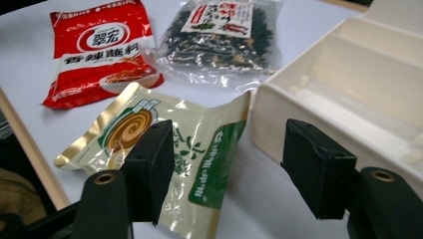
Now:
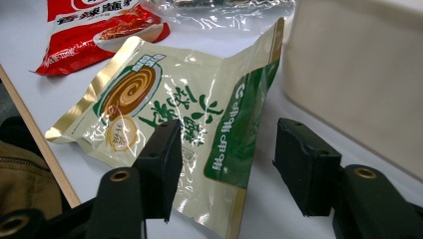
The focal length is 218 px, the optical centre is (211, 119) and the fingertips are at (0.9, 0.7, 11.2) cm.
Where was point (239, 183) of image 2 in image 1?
[215, 206]
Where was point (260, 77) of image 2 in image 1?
[233, 129]
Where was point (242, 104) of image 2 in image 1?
[220, 147]
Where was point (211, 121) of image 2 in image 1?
[195, 158]
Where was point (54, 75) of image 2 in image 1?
[59, 108]
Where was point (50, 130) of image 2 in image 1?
[59, 157]
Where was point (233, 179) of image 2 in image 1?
[211, 204]
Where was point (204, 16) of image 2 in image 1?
[192, 72]
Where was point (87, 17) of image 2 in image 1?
[92, 60]
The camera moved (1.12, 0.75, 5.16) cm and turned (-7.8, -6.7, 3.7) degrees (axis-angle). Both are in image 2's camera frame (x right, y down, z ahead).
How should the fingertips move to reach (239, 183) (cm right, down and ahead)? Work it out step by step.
Match in image 1: (215, 206)
Lens distortion: small
Corrected for the turn = (215, 206) rotated by (7.8, 6.7, -3.7) degrees = (244, 173)
Disparity in y = 173 − 183 = -10 px
Pixels from centre = 173 − 119 = 54 px
Depth = (focal length × move down − pixels from centre × move ahead) ÷ disparity = (218 × 0.75 − 54 × 5.16) ÷ (-10) = (163.5 − 278.64) ÷ (-10) = -115.14 ÷ (-10) = 11.5 cm
Right of the camera = (x − centre x) × depth ÷ focal length = (239 − 211) × 11.5 ÷ 218 = 1.5 cm
Down from the camera = (y − centre y) × depth ÷ focal length = (183 − 119) × 11.5 ÷ 218 = 3.4 cm
From the fingertips = (right, down, depth) − fingertips = (1.5, 3.4, 11.5) − (0.9, 0.7, 11.2) = (0.6, 2.7, 0.3) cm
Would the fingertips close on that exact spot? no
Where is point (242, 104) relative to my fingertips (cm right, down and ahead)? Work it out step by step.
Match in image 1: (220, 147)
Lens distortion: small, but there's too little parallax to triangulate reliably
Depth ≈ 13.6 cm
Right of the camera = (x − centre x) × depth ÷ focal length = (242 − 211) × 13.6 ÷ 218 = 1.9 cm
Down from the camera = (y − centre y) × depth ÷ focal length = (104 − 119) × 13.6 ÷ 218 = -0.9 cm
From the fingertips = (right, down, depth) − fingertips = (1.9, -0.9, 13.6) − (0.9, 0.7, 11.2) = (1.0, -1.6, 2.4) cm
Would the fingertips close on that exact spot? no
